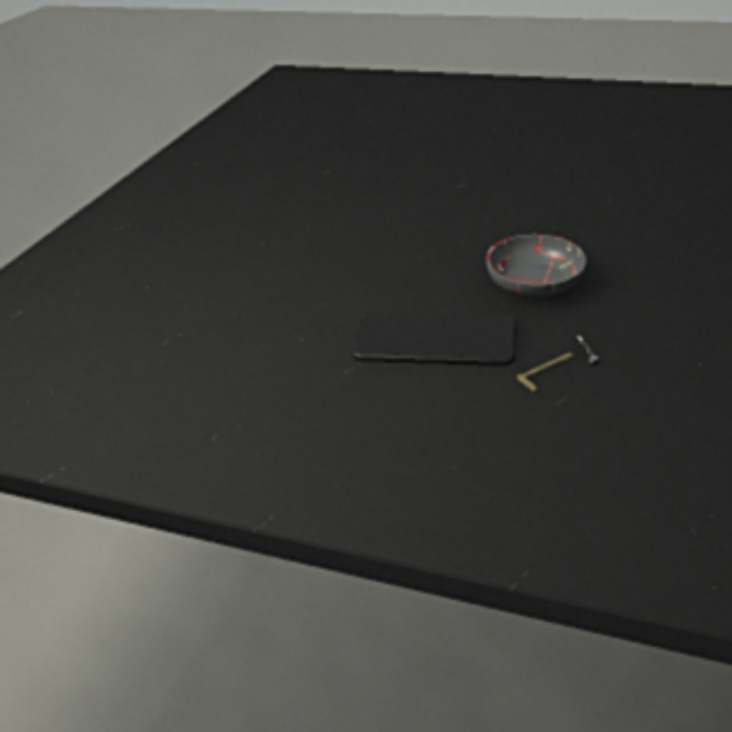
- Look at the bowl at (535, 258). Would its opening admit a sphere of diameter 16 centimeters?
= Nope.
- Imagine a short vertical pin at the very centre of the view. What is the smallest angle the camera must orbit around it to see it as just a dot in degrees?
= 52
